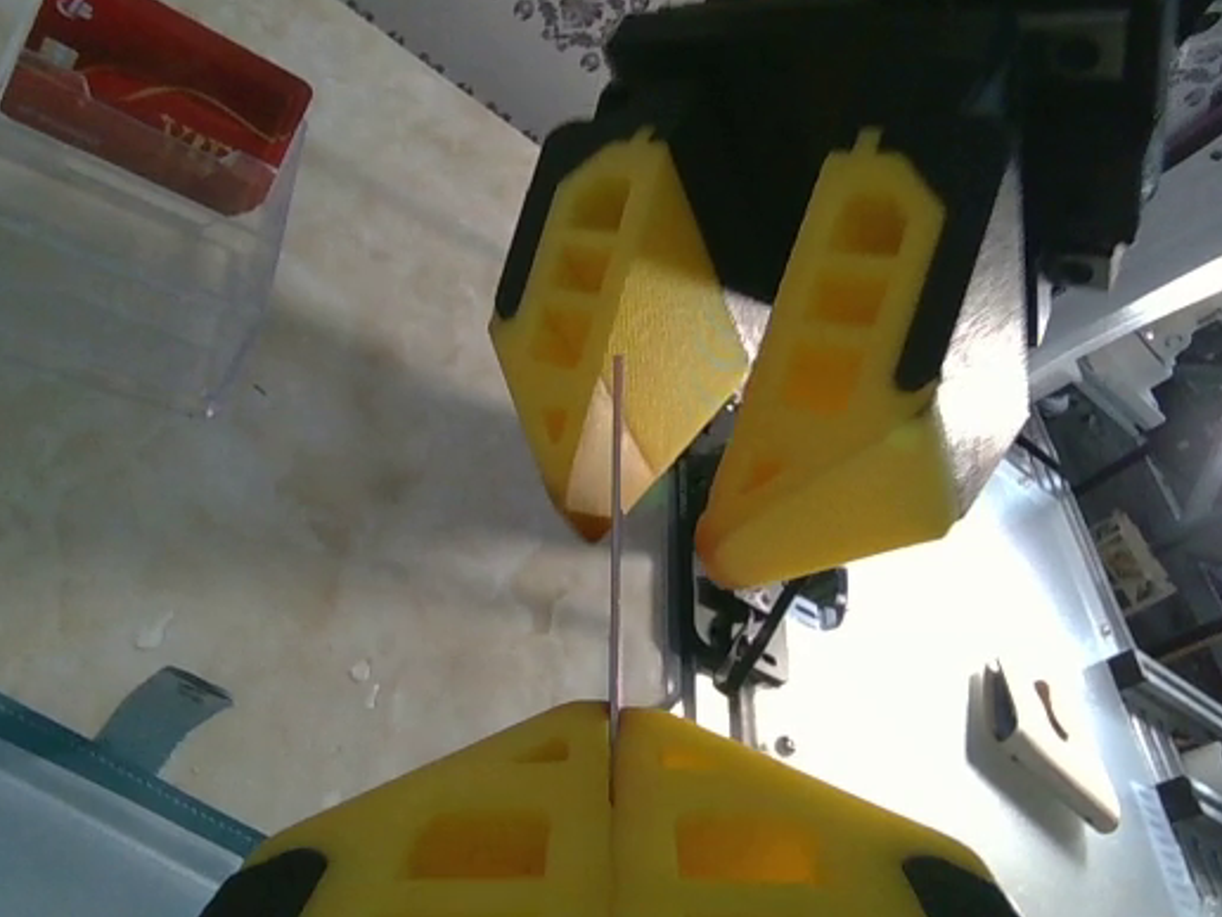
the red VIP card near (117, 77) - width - 5.9 centimetres
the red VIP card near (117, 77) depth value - 33.2 centimetres
